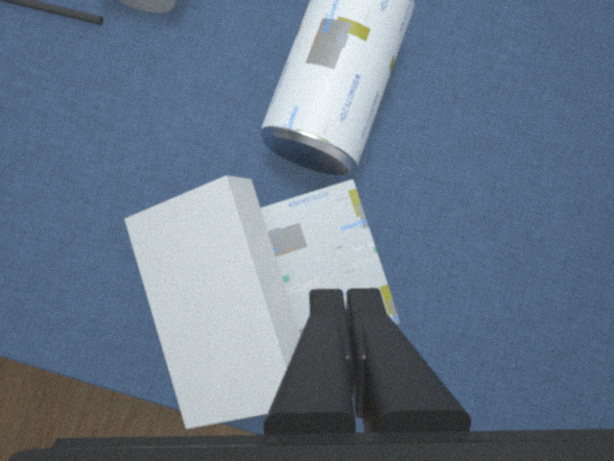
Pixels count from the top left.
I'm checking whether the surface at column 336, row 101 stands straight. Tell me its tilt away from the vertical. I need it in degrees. 78 deg
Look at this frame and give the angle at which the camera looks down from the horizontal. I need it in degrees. 85 deg
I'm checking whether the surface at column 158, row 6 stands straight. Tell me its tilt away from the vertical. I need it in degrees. 0 deg
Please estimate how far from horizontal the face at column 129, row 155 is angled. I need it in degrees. 0 deg
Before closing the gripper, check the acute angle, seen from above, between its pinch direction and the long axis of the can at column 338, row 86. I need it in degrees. 69 deg
